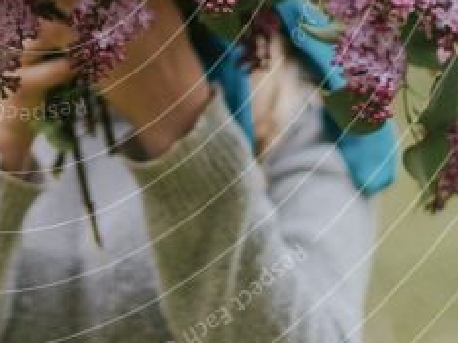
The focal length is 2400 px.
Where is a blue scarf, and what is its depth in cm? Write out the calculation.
Location: (325, 71)
Edge pixels: (192, 24), (396, 171)
Apparent span = sqrt((396 - 192)**2 + (171 - 24)**2) = 251 px
Real span ~ 18.8 cm
Depth = focal length * real span / apparent span = 2400 * 18.8 / 251 = 179.8 cm
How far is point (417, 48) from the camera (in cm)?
164.8
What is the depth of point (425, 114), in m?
1.676
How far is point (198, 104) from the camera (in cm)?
170.3
